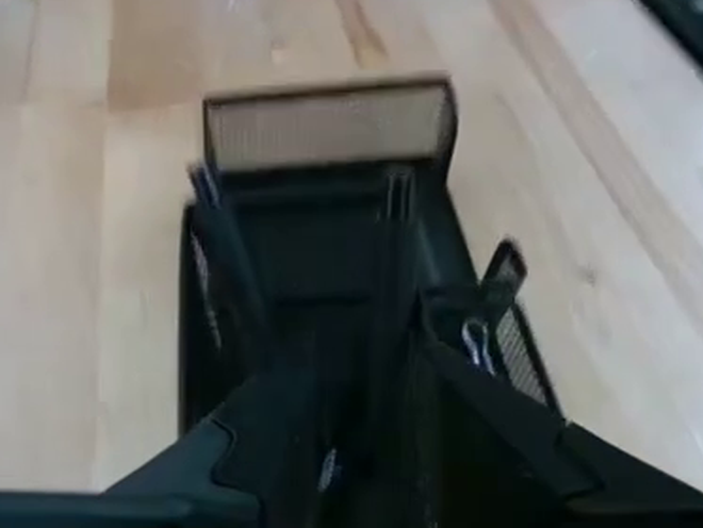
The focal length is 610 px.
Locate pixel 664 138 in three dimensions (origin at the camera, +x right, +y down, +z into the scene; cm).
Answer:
(15.9, -6.4, 32.8)

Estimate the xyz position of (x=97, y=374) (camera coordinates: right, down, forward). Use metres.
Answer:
(-0.099, 0.043, 0.229)

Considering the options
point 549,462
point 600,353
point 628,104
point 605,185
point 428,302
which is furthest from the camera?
point 628,104

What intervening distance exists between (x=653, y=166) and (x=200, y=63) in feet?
0.81

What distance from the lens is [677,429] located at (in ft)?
0.77

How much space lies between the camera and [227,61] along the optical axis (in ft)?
1.15

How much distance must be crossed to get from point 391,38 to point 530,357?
0.23 m

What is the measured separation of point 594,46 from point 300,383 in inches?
14.03

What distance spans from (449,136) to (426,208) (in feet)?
0.11

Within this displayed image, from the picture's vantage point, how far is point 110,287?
253mm

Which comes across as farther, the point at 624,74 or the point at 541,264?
the point at 624,74

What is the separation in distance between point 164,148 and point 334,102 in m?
0.10

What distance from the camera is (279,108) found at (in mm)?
254

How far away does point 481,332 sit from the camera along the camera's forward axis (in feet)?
0.68

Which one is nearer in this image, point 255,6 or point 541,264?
point 541,264

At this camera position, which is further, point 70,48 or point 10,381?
point 70,48

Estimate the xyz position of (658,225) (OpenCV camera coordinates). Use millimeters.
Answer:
(140, -18, 293)

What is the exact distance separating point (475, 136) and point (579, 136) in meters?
0.05

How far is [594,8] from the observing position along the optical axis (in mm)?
399

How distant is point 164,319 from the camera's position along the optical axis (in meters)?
0.25

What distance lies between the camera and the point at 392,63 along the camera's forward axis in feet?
1.17

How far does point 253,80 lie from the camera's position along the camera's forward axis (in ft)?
1.12

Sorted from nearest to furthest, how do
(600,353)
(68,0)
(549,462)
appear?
(549,462), (600,353), (68,0)
